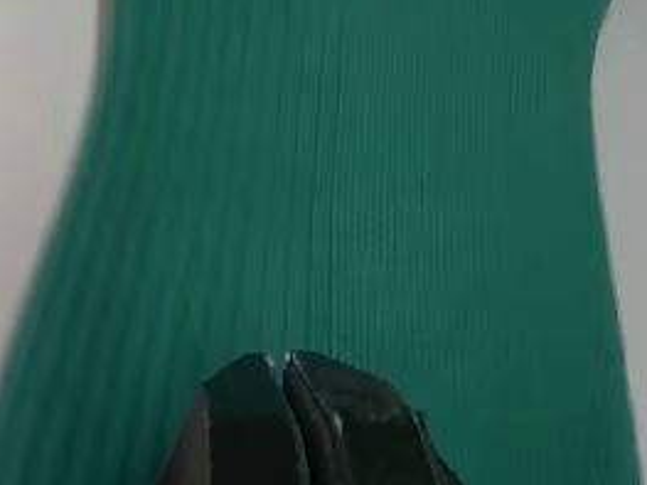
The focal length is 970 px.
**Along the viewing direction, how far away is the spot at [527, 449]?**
~0.127 meters

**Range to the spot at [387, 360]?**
~0.124 meters

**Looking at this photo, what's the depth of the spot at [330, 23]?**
~0.149 meters

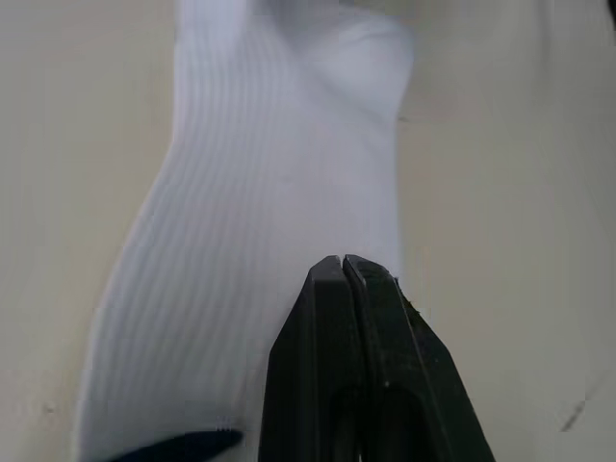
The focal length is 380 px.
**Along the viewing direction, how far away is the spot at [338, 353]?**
~0.060 meters

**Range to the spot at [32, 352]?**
~0.100 meters

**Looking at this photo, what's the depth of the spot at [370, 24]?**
~0.160 meters

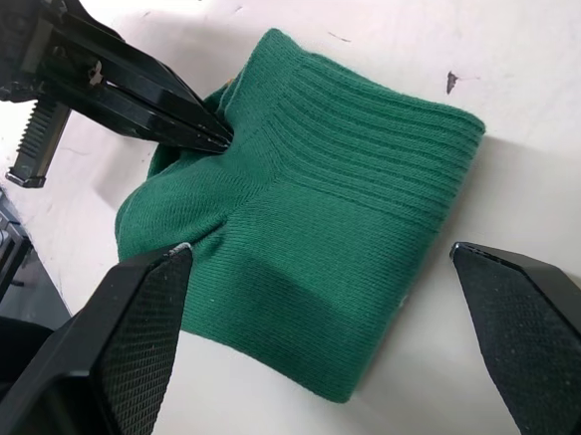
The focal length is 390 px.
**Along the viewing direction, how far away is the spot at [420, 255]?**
~0.104 meters

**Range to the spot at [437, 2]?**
~0.132 meters

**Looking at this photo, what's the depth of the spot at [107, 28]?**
~0.143 meters

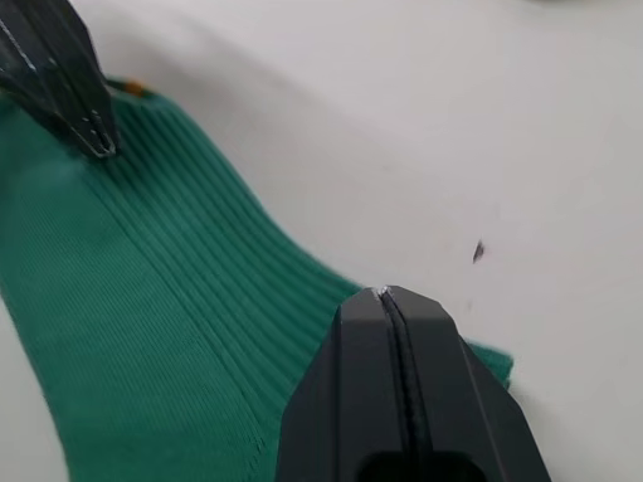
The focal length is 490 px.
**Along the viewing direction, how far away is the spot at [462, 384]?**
~0.064 meters

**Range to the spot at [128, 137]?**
~0.175 meters

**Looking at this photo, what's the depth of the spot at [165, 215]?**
~0.149 meters

